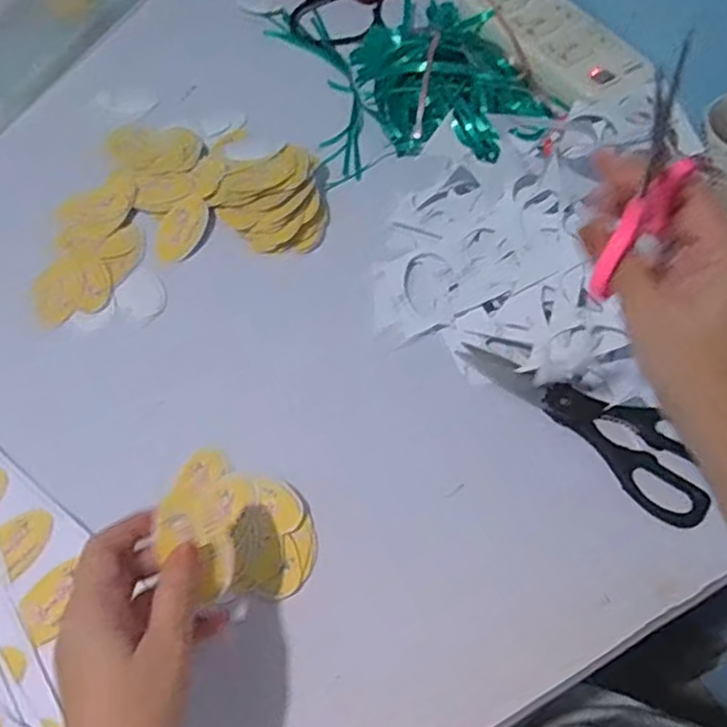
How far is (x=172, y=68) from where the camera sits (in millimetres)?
731

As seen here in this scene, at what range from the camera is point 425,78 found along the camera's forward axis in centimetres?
66.4

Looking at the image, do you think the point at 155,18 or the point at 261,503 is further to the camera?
the point at 155,18

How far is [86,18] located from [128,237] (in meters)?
0.343

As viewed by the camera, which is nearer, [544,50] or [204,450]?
[204,450]

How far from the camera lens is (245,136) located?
672mm

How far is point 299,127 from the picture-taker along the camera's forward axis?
2.212 ft

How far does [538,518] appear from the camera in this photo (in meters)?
0.461

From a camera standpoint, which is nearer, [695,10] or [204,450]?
[204,450]

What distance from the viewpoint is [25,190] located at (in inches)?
24.87

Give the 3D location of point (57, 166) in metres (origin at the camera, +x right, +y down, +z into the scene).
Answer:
(-0.284, -0.183, 0.649)

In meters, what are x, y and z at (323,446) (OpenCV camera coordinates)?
(-0.029, 0.060, 0.504)

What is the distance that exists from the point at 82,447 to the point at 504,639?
316mm

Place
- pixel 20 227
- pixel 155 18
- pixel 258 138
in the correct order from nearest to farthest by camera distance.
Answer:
pixel 20 227
pixel 258 138
pixel 155 18

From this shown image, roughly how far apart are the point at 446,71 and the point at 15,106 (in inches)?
17.03

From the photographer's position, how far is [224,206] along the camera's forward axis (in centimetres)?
60.9

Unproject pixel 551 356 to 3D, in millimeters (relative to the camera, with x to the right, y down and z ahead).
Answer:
(134, -5, 501)

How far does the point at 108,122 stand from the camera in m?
0.684

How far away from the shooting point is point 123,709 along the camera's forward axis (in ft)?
1.012

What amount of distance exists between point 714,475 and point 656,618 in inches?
4.69

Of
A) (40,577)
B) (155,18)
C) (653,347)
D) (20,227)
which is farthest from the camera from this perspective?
(155,18)

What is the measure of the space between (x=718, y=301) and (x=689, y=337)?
2.1 centimetres

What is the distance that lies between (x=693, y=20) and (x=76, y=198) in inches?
22.73
